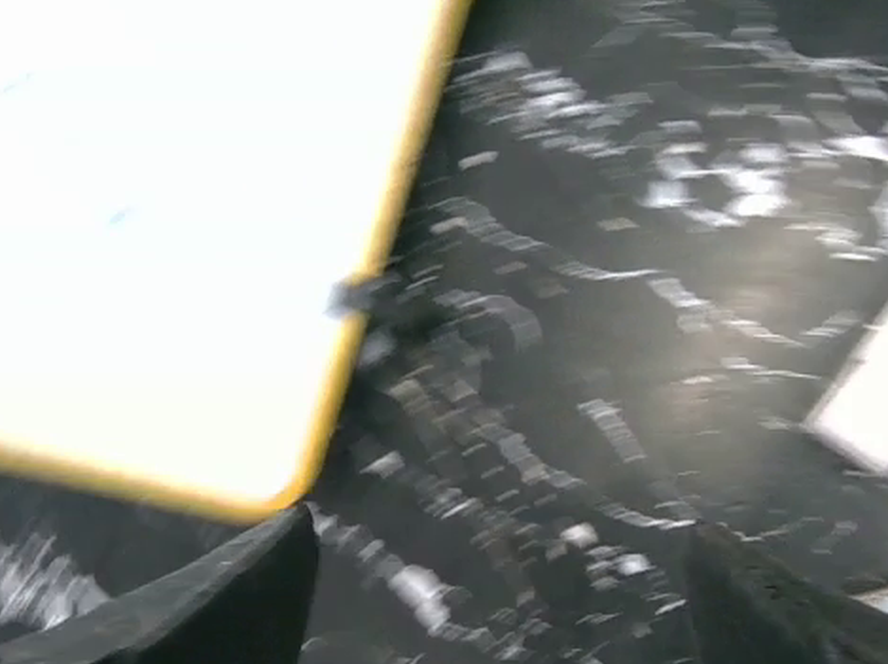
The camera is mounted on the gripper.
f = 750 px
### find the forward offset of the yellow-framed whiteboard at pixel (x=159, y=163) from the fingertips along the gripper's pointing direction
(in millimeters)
145 mm

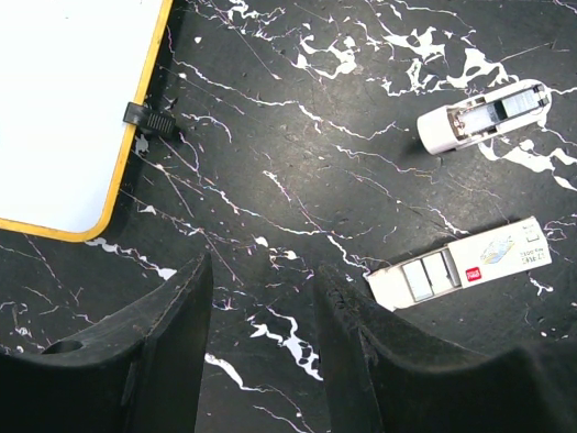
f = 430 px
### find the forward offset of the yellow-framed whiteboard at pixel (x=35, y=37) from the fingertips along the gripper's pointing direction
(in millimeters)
153 mm

